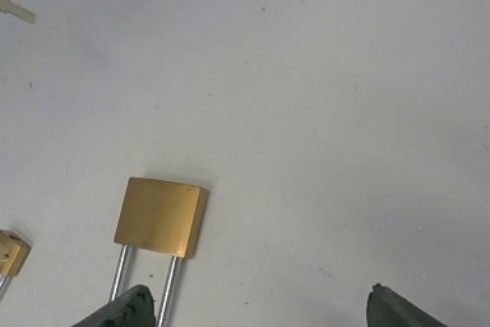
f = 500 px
- With pixel x increasing to the right, is the image centre's x minus the padlock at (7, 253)'s x-coordinate negative or positive?
- positive
- If I nudge the padlock horizontally to decrease its separation from the gripper, does it move left or right?
- right
